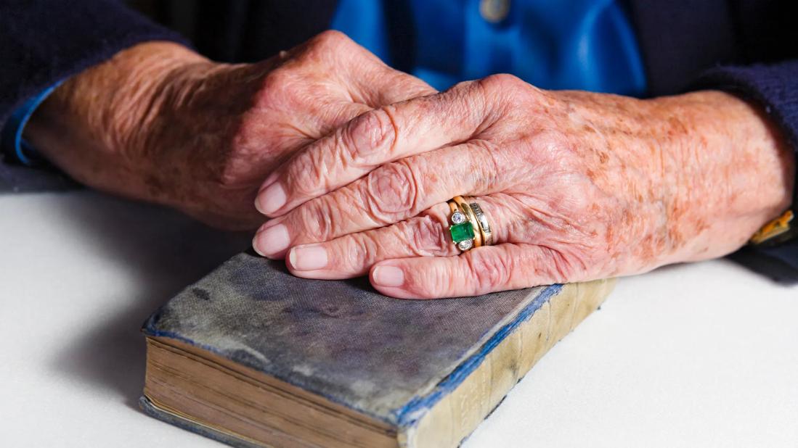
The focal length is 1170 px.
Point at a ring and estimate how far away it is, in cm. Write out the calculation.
Pixel: (464, 225)
Endpoints: (456, 196), (470, 248)
Apparent size = √((470 − 456)² + (248 − 196)²) = 54 px
True size ≈ 2.0 cm
Depth = focal length × true size / apparent size = 1170 × 2.0 / 54 = 43.3 cm
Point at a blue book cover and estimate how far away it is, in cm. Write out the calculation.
Pixel: (343, 358)
Endpoints: (147, 367), (601, 301)
Apparent size = √((601 − 147)² + (367 − 301)²) = 459 px
True size ≈ 15.7 cm
Depth = focal length × true size / apparent size = 1170 × 15.7 / 459 = 40.0 cm
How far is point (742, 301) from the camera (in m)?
0.491
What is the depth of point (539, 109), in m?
0.459
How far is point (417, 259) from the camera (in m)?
0.435
